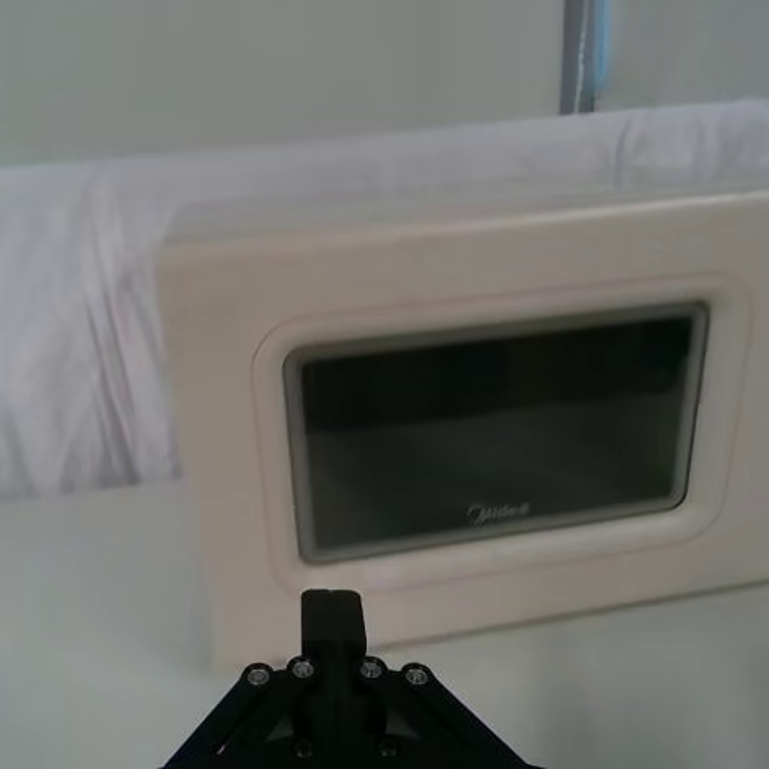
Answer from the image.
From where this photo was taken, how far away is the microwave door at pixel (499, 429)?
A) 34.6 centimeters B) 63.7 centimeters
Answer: A)
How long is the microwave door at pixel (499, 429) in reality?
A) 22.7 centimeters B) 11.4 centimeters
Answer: A)
